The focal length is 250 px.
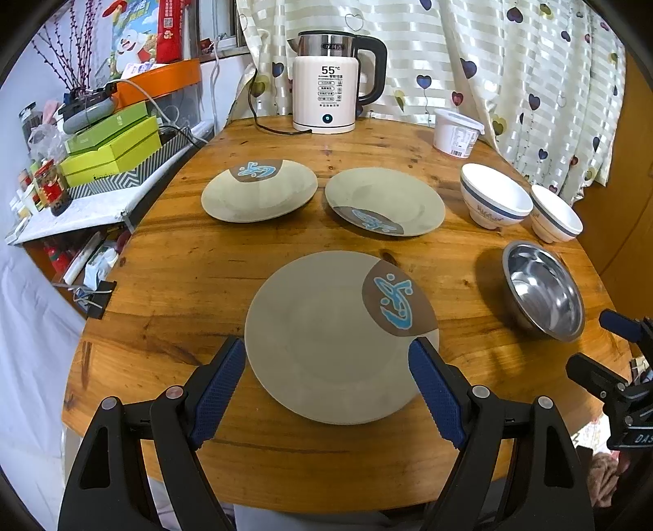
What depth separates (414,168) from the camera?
0.388 meters

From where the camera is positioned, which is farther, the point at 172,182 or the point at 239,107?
the point at 239,107

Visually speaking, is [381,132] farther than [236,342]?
Yes

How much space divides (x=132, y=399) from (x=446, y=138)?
635 mm

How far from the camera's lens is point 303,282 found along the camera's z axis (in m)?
0.215

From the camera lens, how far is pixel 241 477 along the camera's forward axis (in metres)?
0.120

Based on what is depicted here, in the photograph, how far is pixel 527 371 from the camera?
0.540ft

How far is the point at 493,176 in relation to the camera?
28.8 centimetres

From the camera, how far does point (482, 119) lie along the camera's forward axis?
518mm

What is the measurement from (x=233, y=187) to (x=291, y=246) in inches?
5.34

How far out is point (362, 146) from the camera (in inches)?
17.13

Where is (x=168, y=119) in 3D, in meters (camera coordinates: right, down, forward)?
(-0.392, -0.387, 0.450)

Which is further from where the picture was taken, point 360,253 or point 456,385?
point 360,253

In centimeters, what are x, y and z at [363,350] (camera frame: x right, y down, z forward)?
(2.9, 5.8, 18.2)

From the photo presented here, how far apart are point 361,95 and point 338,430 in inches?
26.37

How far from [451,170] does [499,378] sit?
383mm

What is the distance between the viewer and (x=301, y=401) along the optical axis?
5.88 inches

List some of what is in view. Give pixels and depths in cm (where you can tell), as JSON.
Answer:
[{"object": "electric kettle", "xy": [326, 81], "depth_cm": 38.9}, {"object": "round wooden table", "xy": [176, 282], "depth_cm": 22.1}, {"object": "far-middle plate", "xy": [387, 195], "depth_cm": 30.6}, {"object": "heart-print curtain", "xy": [510, 61]}, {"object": "white lidded tub", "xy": [455, 132], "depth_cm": 40.2}]
